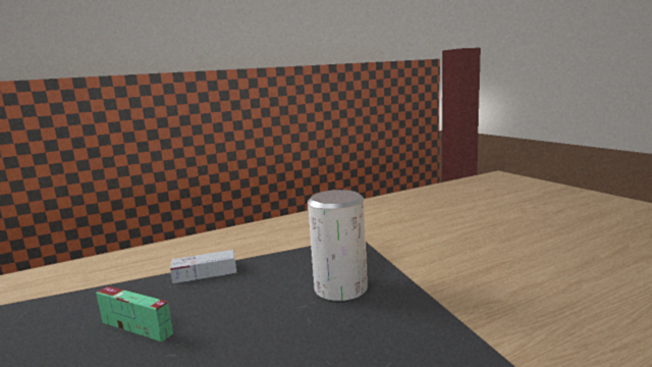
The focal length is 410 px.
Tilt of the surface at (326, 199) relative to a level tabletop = 1 deg
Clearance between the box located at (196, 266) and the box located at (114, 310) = 8.5 cm
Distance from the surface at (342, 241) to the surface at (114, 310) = 26.6 cm
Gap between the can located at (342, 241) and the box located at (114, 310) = 16.6 cm
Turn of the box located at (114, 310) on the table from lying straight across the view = 27 deg
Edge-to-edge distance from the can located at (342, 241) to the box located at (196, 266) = 12.6 cm
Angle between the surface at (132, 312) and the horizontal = 90 deg
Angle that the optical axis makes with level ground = 14 deg
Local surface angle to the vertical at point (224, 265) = 1 deg
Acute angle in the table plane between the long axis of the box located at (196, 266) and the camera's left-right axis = 15 deg
